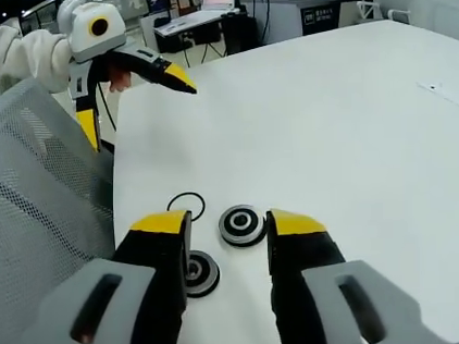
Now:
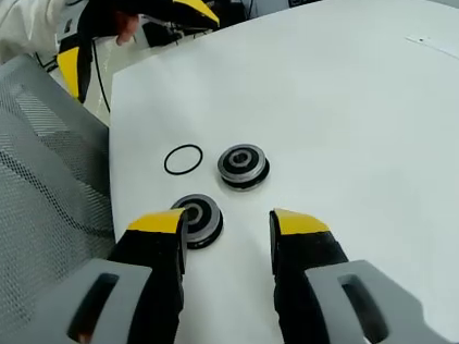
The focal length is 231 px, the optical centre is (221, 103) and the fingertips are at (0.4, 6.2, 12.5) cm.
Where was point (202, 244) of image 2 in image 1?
[200, 294]
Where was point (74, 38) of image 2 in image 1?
[86, 99]
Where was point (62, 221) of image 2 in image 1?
[68, 253]
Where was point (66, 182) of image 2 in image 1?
[72, 212]
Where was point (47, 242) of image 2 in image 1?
[53, 275]
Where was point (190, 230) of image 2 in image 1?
[191, 284]
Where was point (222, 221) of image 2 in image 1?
[219, 277]
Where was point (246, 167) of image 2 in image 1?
[245, 230]
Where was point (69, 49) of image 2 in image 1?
[84, 109]
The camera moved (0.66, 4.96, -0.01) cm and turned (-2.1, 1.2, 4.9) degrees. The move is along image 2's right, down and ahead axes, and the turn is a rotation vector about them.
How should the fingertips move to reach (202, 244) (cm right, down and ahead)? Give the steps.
In image 1: (200, 294)
Lens distortion: too large to triangulate
Estimated depth ≈ 14.4 cm
Right of the camera ≈ -1.4 cm
Down from the camera ≈ 10.2 cm
Offset = (right, down, depth) - fingertips = (-1.4, 10.2, 14.4) - (0.4, 6.2, 12.5) = (-1.8, 4.0, 1.9) cm
Between the fingers? no
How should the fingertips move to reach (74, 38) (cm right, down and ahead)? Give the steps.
In image 1: (86, 99)
Lens distortion: too large to triangulate
Estimated depth ≈ 15.6 cm
Right of the camera ≈ -12.0 cm
Down from the camera ≈ -5.3 cm
Offset = (right, down, depth) - fingertips = (-12.0, -5.3, 15.6) - (0.4, 6.2, 12.5) = (-12.4, -11.5, 3.1) cm
Between the fingers? no
